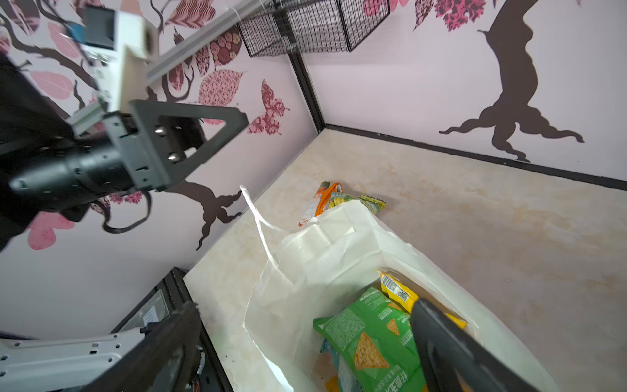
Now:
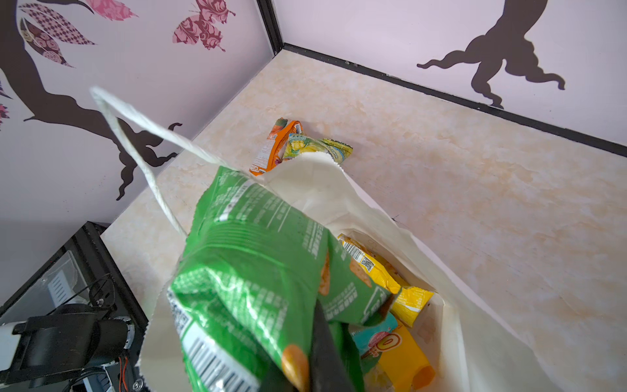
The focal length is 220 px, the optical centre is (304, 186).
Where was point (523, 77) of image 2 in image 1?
[540, 135]
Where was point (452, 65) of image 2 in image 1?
[471, 130]
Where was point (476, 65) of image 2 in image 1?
[492, 128]
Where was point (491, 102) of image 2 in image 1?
[516, 157]
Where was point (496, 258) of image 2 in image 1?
[541, 303]
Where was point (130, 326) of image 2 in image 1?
[202, 354]
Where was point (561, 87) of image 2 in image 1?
[580, 141]
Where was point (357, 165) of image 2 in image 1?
[391, 217]
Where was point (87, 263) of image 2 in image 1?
[171, 300]
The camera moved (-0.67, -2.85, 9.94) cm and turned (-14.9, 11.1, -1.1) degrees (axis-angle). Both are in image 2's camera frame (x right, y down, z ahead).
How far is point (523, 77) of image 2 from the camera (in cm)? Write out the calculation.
Match in image 1: (540, 135)
Lens distortion: small, but non-square pixels can throw off triangulation
Depth: about 41.5 cm
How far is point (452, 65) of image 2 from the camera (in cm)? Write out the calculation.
Match in image 1: (471, 130)
Lens distortion: small, but non-square pixels can throw off triangulation
Depth: about 47.5 cm
